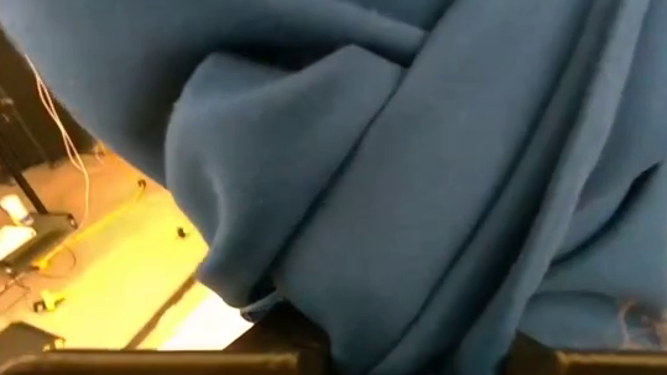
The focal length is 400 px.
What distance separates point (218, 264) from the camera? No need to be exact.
7 cm
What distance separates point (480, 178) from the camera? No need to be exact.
7 cm
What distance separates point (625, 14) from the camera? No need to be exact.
6 cm
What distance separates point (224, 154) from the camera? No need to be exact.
7 cm
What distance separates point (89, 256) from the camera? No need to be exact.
251 cm
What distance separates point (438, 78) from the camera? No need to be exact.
7 cm
